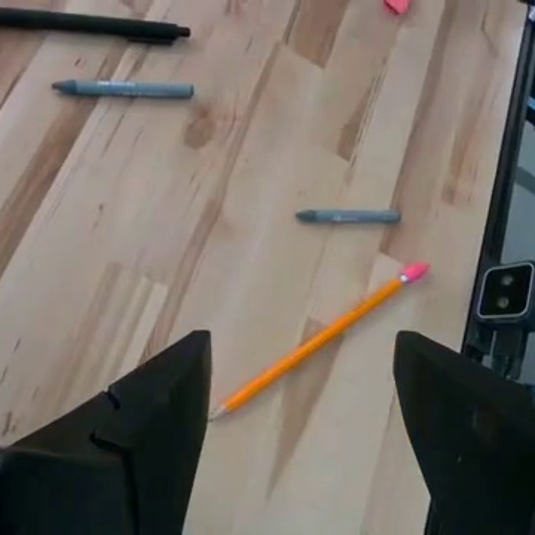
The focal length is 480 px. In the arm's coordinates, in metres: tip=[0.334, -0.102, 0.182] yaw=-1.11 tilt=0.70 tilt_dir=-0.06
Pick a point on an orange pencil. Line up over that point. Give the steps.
Orange pencil: at (318, 341)
Spot straight below the gripper: (159, 377)
Offset right in the picture ≈ 0.104 m
Offset up in the picture ≈ 0.024 m
Picture right, in the arm's axes = (cos(yaw), sin(yaw)) = (cos(-1.11), sin(-1.11)) = (0.445, -0.896)
Picture up, in the arm's axes = (-sin(yaw), cos(yaw)) = (0.896, 0.445)
Move = offset right × picture right + offset up × picture up = 0.104 × (0.445, -0.896) + 0.024 × (0.896, 0.445) = (0.068, -0.083) m
Target = tip + move = (0.334, -0.102) + (0.068, -0.083) = (0.402, -0.185) m
Distance to move = √(0.068² + (-0.083)²) = 0.107 m
Lined up already (within 0.02 m)? 0.107 ≥ 0.02, so no
